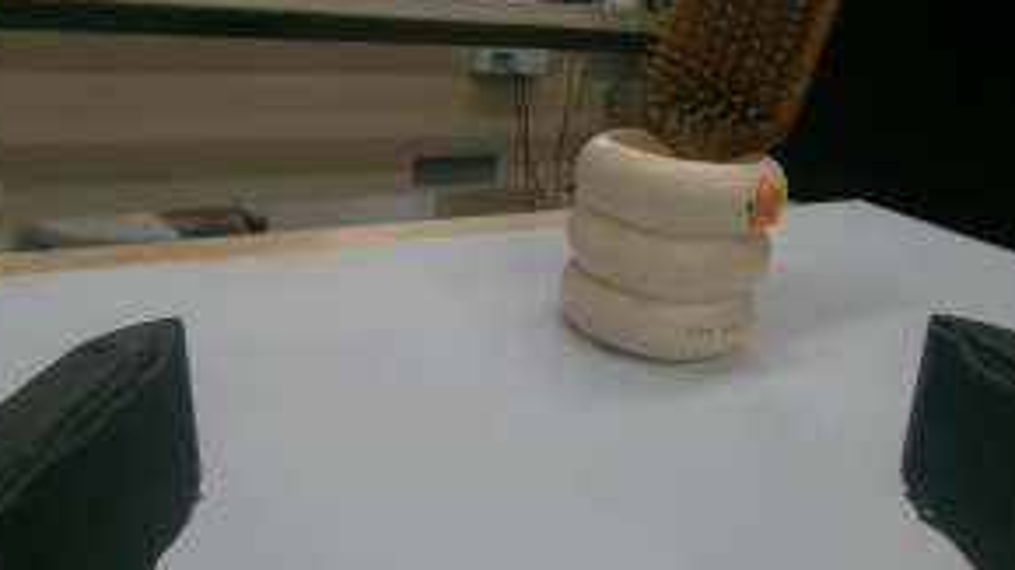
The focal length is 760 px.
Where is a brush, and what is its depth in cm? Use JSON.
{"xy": [736, 54], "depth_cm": 36.3}
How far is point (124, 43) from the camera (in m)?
1.29
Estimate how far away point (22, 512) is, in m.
0.06
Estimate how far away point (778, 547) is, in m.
0.25
